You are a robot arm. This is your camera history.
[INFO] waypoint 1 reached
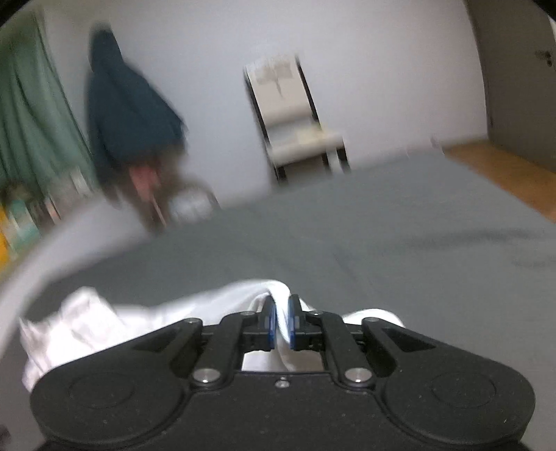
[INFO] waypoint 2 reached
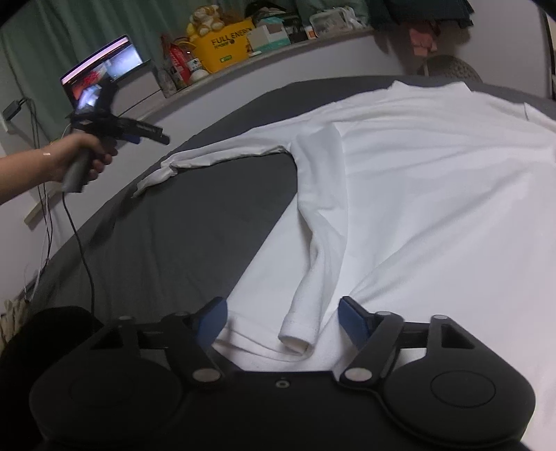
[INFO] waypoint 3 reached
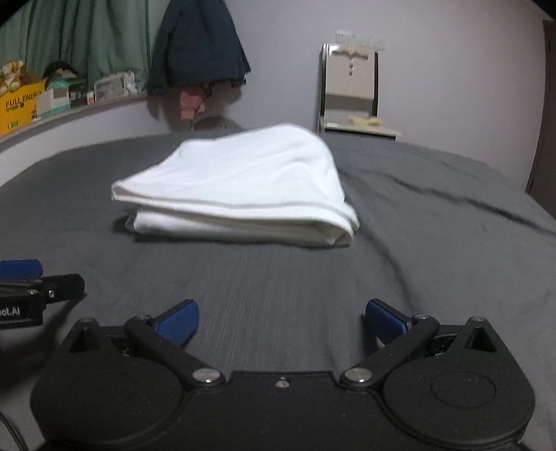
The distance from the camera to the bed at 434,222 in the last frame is 0.8 feet.
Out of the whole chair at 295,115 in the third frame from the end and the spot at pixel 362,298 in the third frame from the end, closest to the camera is the spot at pixel 362,298 in the third frame from the end.
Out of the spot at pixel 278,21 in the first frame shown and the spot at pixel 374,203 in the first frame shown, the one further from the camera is the spot at pixel 278,21 in the first frame shown.
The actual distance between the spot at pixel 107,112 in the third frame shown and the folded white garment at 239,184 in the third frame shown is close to 4.0 feet.
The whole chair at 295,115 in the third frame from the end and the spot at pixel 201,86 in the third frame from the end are 2.2 feet apart.
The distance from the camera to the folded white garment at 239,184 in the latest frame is 0.8 feet.
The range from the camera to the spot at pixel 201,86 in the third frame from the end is 4.7 feet.
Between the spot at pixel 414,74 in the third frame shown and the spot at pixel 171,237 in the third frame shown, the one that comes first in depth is the spot at pixel 171,237 in the third frame shown.
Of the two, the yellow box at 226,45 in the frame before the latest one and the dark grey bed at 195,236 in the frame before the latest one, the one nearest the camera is the dark grey bed.
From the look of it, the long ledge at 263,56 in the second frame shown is 2.6 feet from the camera.
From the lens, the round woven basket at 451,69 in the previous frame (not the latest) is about 3.5 feet away.
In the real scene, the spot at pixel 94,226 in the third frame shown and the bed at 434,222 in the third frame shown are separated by 1.3 feet, point to point.
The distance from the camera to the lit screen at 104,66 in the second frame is 2.0 feet.
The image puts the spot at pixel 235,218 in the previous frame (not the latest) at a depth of 1.1 feet.
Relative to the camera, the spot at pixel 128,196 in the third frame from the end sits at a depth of 5.0 feet.
